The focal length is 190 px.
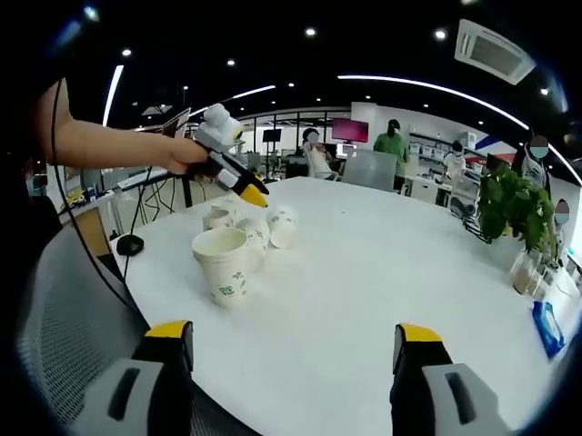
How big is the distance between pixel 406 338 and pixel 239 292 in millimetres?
191

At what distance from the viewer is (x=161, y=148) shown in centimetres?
23.7

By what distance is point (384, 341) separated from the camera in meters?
0.17

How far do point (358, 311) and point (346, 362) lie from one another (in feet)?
0.24

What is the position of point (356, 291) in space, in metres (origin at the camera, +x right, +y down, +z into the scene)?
(0.092, 0.096, 0.240)

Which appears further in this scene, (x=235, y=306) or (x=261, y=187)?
(x=261, y=187)

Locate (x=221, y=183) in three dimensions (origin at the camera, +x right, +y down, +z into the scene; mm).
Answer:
(-118, -66, 310)

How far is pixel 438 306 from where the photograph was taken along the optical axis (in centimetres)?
19.6

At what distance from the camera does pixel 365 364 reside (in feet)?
0.47

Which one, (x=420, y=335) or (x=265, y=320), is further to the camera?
(x=265, y=320)

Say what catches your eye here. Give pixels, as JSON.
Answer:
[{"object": "grey mesh chair", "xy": [64, 309]}, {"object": "upright cup", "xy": [222, 263]}]

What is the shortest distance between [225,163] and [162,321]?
263 mm

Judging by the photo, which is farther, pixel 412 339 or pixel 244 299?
pixel 244 299

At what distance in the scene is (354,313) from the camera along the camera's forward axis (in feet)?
0.68

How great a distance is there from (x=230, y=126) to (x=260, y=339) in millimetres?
313

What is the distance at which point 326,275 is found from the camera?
270 millimetres

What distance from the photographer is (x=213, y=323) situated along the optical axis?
0.19m

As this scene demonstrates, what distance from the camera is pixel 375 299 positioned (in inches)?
8.89
